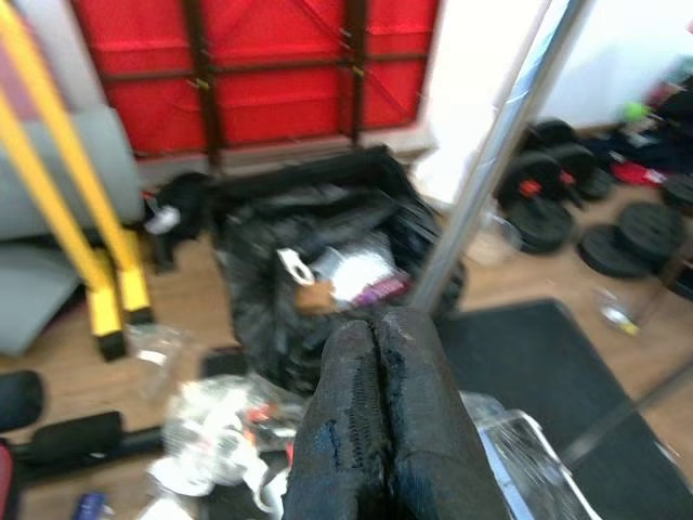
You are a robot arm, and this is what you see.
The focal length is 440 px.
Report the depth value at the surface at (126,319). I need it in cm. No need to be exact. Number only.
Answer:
93
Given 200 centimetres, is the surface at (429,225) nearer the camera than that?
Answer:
yep
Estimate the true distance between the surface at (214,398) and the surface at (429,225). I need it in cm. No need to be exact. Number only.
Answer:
54
